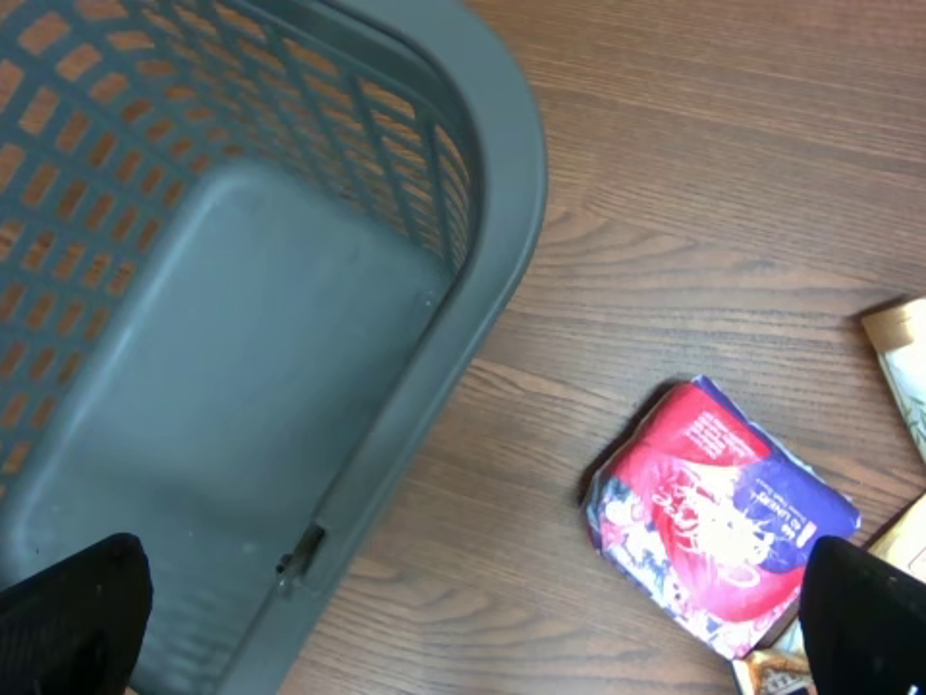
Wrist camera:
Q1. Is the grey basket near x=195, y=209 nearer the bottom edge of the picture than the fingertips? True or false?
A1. False.

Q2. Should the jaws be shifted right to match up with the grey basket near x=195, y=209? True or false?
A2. False.

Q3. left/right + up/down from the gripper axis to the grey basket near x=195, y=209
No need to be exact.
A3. Left by 20 cm, down by 4 cm.

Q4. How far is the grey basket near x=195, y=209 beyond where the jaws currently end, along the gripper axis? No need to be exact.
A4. 39 cm.

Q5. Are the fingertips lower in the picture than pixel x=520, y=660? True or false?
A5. False.

